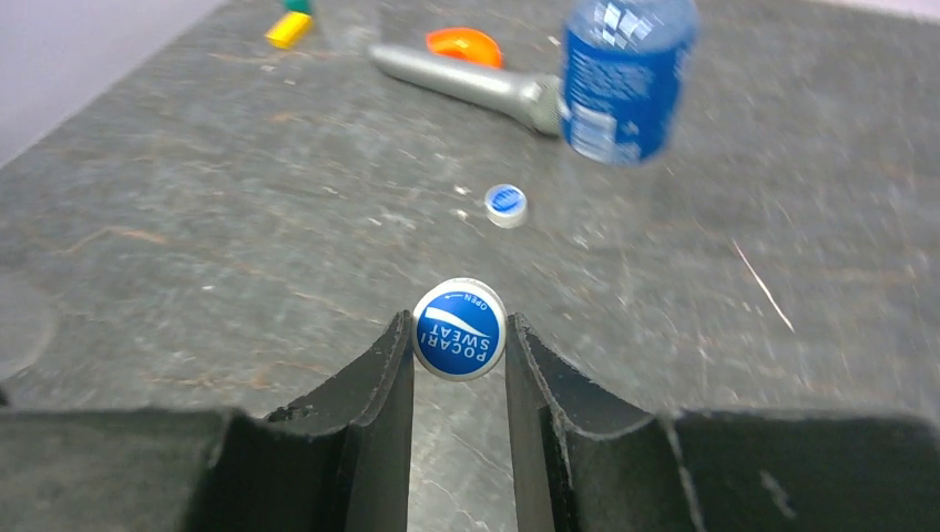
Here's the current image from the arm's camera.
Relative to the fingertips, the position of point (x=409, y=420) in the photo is lower.
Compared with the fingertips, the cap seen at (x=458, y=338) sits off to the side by 0.001 m left.
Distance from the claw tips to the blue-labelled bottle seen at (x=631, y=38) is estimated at 0.149 m.
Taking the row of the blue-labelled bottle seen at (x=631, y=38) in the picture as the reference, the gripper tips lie below it.
